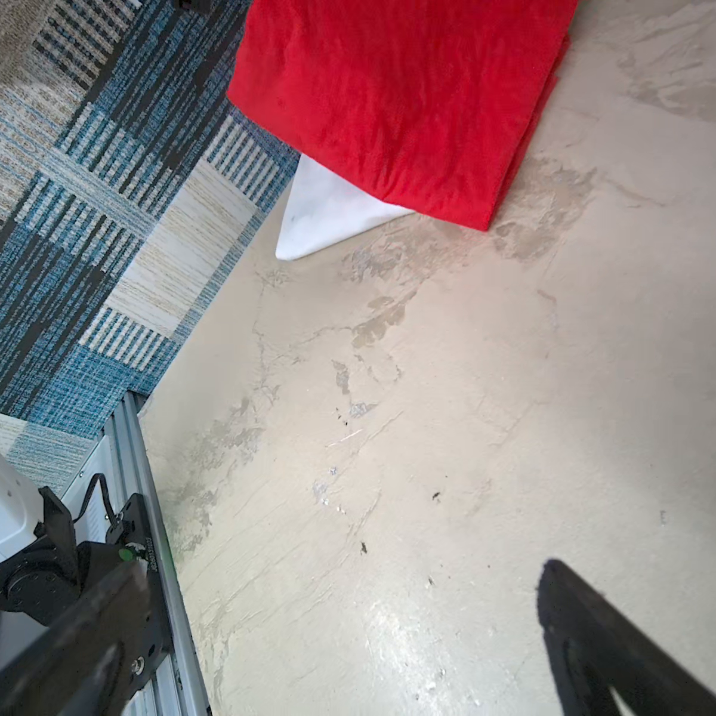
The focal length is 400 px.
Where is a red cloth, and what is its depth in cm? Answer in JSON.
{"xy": [406, 90], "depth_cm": 31.7}
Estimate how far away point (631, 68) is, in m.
0.297
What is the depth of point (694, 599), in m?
0.174
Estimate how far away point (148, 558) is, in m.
0.437
